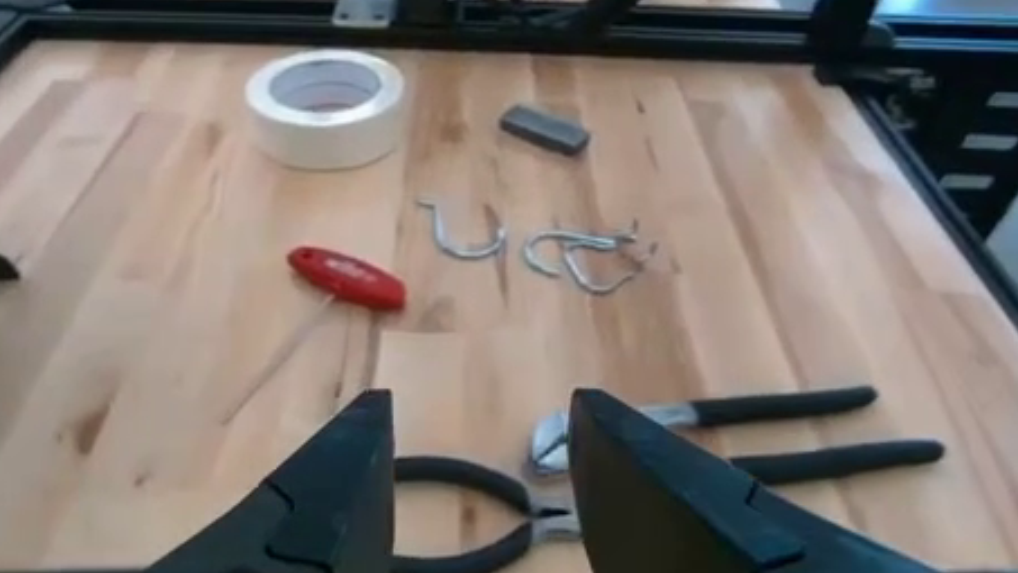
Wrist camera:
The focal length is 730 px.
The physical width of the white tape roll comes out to 4.1 inches.
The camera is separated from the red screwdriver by 16.4 inches.
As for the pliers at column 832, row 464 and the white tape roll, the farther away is the white tape roll.
